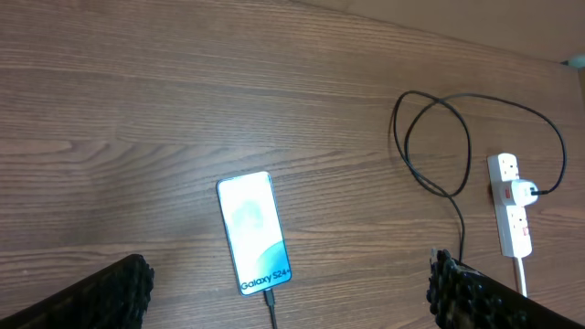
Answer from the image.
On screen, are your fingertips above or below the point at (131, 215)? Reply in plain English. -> In the 2D image, the fingertips are below the point at (131, 215).
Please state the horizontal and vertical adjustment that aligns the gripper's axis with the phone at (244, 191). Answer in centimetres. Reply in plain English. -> The sideways and vertical offset from the gripper's axis to the phone at (244, 191) is 6.8 cm to the left and 14.2 cm down.
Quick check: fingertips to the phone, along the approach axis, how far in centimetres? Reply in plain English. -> The forward offset of the phone from the gripper's fingertips along the gripper's pointing direction is 28.3 cm.
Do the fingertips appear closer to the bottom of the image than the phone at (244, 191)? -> Yes.
